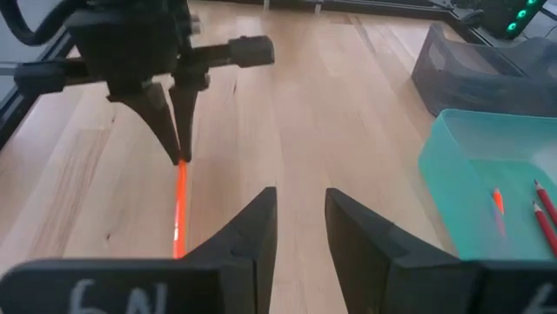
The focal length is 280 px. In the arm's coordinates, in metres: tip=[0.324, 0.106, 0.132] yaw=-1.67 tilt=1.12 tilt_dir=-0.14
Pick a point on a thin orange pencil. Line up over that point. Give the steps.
Thin orange pencil: pixel (183, 180)
Spot straight below the gripper: (274, 310)
Error right in the picture: about -0.091 m
Error up in the picture: about 0.110 m
Picture right, in the arm's axes = (cos(yaw), sin(yaw)) = (cos(-1.67), sin(-1.67)) = (-0.099, -0.995)
Picture up, in the arm's axes = (-sin(yaw), cos(yaw)) = (0.995, -0.099)
Move = error right * picture right + error up * picture up = -0.091 * (-0.099, -0.995) + 0.110 * (0.995, -0.099) = (0.118, 0.080) m
New position = tip + move = (0.324, 0.106) + (0.118, 0.080) = (0.442, 0.186) m
Distance to move = sqrt(0.118^2 + 0.080^2) = 0.143 m
Already lined up (within 0.02 m)? 0.143 >= 0.02, so no
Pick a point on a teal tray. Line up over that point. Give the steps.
Teal tray: pixel (488, 151)
Spot straight below the gripper: (274, 310)
Error right in the picture: about 0.261 m
Error up in the picture: about 0.178 m
Picture right, in the arm's axes = (cos(yaw), sin(yaw)) = (cos(-1.67), sin(-1.67)) = (-0.099, -0.995)
Picture up, in the arm's axes = (-sin(yaw), cos(yaw)) = (0.995, -0.099)
Move = error right * picture right + error up * picture up = 0.261 * (-0.099, -0.995) + 0.178 * (0.995, -0.099) = (0.151, -0.277) m
New position = tip + move = (0.324, 0.106) + (0.151, -0.277) = (0.475, -0.171) m
Distance to move = sqrt(0.151^2 + (-0.277)^2) = 0.315 m
Already lined up (within 0.02 m)? 0.315 >= 0.02, so no
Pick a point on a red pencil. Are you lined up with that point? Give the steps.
Red pencil: pixel (544, 222)
Spot straight below the gripper: (274, 310)
Error right in the picture: about 0.285 m
Error up in the picture: about 0.091 m
Picture right, in the arm's axes = (cos(yaw), sin(yaw)) = (cos(-1.67), sin(-1.67)) = (-0.099, -0.995)
Picture up, in the arm's axes = (-sin(yaw), cos(yaw)) = (0.995, -0.099)
Move = error right * picture right + error up * picture up = 0.285 * (-0.099, -0.995) + 0.091 * (0.995, -0.099) = (0.062, -0.293) m
New position = tip + move = (0.324, 0.106) + (0.062, -0.293) = (0.386, -0.187) m
Distance to move = sqrt(0.062^2 + (-0.293)^2) = 0.299 m
Lined up (within 0.02 m)? 0.299 >= 0.02, so no
